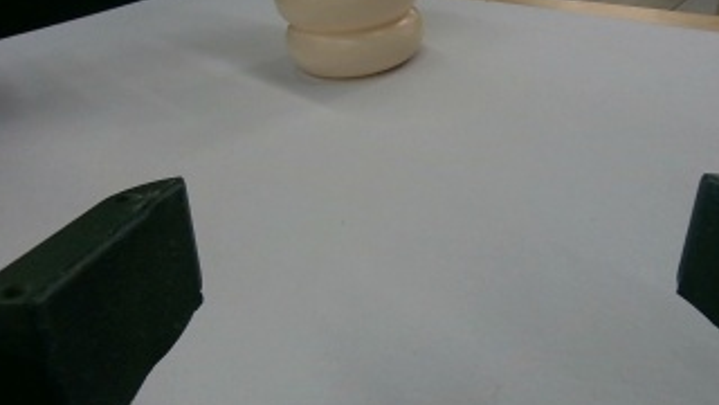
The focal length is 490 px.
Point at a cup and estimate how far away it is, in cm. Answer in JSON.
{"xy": [344, 3], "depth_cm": 31.1}
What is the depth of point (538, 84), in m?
0.313
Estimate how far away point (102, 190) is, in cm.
26.2
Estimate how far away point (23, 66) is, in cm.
44.1
